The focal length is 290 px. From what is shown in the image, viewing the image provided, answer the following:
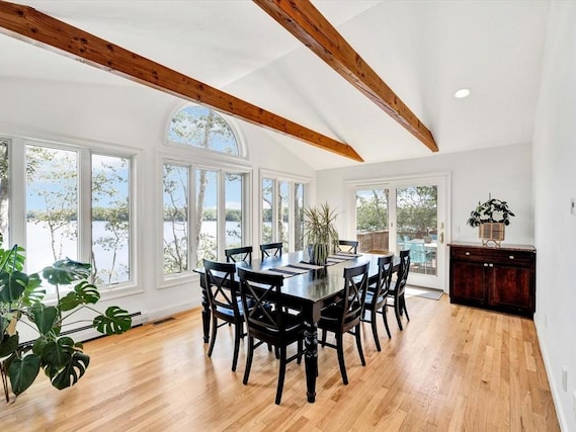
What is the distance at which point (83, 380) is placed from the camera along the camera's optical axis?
2.30 meters

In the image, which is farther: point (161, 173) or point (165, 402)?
point (161, 173)

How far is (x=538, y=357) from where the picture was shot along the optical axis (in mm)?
2766

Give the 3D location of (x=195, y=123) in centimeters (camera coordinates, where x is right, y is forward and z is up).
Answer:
(-135, 420, 135)

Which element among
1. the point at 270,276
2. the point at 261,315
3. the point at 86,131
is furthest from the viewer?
the point at 86,131

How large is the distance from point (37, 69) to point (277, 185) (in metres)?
3.67

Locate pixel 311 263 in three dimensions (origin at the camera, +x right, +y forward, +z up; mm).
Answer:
(261, 3341, -543)

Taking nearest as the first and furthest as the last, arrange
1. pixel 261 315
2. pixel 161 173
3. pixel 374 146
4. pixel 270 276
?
pixel 270 276 → pixel 261 315 → pixel 161 173 → pixel 374 146

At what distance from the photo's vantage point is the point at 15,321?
7.12ft

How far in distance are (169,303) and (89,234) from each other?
1325 millimetres

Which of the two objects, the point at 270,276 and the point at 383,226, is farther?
the point at 383,226

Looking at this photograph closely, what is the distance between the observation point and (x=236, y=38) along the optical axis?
2.49 meters

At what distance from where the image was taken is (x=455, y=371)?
2511 millimetres

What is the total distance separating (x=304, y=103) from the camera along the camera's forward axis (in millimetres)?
4066

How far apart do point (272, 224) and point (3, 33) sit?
4.18m

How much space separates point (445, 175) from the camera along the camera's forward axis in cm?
486

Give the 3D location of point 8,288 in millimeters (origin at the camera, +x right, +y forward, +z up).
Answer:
(-1817, 1823, -473)

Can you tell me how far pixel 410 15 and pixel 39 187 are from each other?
12.7 ft

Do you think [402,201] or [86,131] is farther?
[402,201]

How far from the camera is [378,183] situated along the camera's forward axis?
5.58 metres

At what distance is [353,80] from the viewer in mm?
2620

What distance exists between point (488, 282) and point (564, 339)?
244 centimetres

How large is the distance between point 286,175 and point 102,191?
3167 mm
